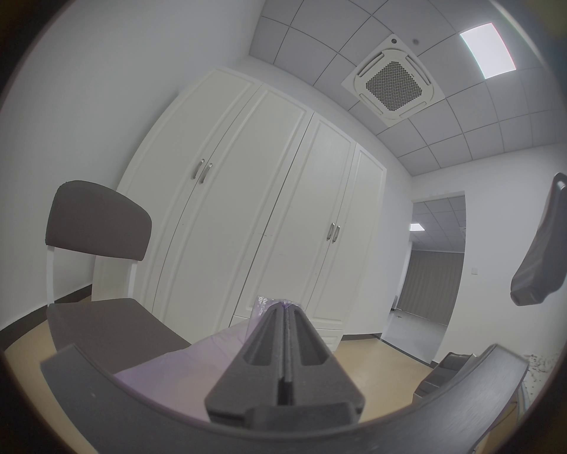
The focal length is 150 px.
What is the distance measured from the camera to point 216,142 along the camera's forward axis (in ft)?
2.249

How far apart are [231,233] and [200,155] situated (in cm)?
42.0

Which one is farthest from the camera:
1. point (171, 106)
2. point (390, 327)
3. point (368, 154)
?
point (390, 327)

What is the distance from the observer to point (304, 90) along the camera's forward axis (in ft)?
5.048

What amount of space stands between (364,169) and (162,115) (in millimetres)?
1358

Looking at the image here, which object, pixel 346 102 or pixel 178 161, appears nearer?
pixel 178 161

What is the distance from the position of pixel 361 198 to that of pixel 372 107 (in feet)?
5.124

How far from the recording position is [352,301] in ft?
3.158

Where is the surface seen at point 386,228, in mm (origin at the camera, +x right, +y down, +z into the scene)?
(1467, 7, 1918)

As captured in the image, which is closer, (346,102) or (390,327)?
(346,102)

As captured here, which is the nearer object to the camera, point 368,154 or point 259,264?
point 259,264

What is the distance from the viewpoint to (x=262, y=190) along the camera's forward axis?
0.765 m

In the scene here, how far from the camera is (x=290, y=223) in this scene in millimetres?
815

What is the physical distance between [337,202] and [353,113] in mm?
1830

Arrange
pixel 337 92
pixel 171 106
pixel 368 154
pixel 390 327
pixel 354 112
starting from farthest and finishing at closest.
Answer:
pixel 390 327 > pixel 354 112 > pixel 337 92 > pixel 368 154 > pixel 171 106

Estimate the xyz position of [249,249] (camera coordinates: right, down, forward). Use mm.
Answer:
(-166, 107, 737)

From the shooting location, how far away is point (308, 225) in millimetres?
851

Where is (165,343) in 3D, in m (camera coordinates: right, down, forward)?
(-0.354, 0.347, 0.320)

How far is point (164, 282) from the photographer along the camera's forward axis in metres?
0.591

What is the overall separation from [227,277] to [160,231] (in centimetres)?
38.9

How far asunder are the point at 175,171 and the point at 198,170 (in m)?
0.118

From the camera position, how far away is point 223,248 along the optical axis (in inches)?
27.40

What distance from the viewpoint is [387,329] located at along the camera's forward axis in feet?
8.070
